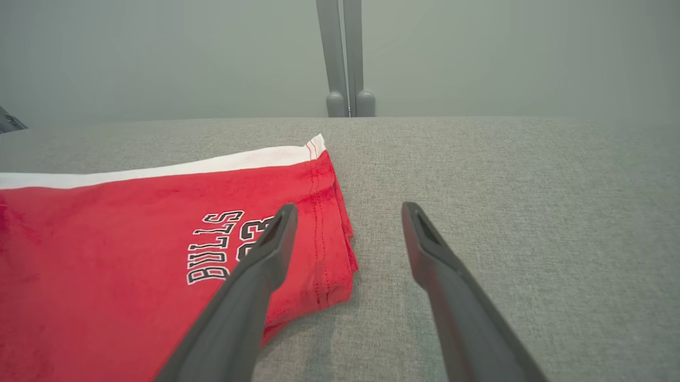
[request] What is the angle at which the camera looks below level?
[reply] 47 degrees.
